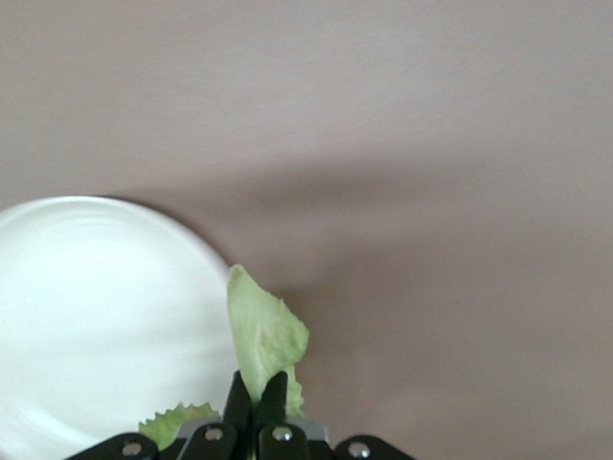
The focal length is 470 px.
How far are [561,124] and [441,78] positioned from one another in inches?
3.00

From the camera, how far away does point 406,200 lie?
28.5 centimetres

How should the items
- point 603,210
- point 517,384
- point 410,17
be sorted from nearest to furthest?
point 410,17
point 603,210
point 517,384

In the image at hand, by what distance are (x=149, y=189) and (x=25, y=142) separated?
0.08 metres

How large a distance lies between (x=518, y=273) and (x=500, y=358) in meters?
0.06

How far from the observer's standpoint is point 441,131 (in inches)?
10.90

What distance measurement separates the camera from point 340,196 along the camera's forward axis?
28.5 cm

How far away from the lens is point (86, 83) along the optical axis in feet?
0.90

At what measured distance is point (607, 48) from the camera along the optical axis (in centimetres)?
26.7

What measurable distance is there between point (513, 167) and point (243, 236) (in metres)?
0.17

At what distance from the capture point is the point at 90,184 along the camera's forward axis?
0.29 meters

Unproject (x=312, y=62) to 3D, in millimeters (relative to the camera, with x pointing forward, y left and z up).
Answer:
(270, -3, 97)

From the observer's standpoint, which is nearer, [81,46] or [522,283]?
[81,46]

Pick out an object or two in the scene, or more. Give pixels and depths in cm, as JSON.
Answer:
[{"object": "leaf", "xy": [266, 338], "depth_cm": 15.5}]

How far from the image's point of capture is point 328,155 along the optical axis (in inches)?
11.04

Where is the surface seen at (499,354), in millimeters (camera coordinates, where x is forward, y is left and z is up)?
(304, -125, -81)

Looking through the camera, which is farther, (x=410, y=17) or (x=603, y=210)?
(x=603, y=210)

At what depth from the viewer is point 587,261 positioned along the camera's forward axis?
29.1 centimetres
